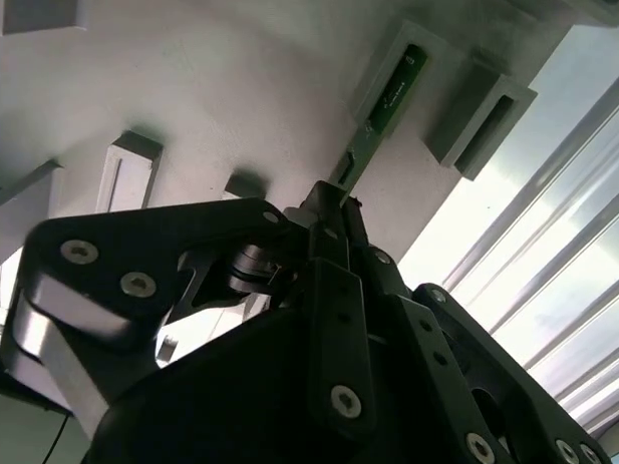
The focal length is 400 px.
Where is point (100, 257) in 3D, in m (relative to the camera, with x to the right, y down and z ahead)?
(-0.040, 0.005, 0.075)

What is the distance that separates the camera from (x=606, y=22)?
0.10m

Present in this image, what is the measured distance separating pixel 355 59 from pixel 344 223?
0.06 meters

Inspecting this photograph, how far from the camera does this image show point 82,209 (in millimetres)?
179

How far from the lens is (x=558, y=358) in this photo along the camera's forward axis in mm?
237

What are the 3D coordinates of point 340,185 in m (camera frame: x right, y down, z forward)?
(0.012, -0.018, 0.160)

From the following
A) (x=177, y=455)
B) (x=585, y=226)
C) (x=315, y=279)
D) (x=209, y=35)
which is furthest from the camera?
(x=585, y=226)

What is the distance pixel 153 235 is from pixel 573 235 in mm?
191

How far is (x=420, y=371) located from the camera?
0.08m

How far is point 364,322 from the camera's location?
0.285 feet

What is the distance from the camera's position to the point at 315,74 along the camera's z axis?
147 millimetres

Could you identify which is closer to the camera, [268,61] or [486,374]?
[486,374]

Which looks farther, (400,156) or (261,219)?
(400,156)

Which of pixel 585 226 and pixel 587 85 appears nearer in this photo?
pixel 587 85

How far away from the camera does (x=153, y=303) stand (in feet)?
0.24

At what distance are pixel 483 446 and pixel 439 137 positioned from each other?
112 millimetres

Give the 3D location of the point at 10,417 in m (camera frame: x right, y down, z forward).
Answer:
(-1.165, 0.723, 1.522)

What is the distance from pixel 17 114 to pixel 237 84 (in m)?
0.09

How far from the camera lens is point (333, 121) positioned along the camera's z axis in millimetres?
156

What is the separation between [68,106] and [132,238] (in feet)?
0.34

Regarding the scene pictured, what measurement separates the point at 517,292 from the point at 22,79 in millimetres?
246

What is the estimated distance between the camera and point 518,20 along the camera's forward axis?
137mm

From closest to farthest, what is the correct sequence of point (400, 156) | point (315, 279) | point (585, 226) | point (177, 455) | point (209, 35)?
point (177, 455), point (315, 279), point (209, 35), point (400, 156), point (585, 226)
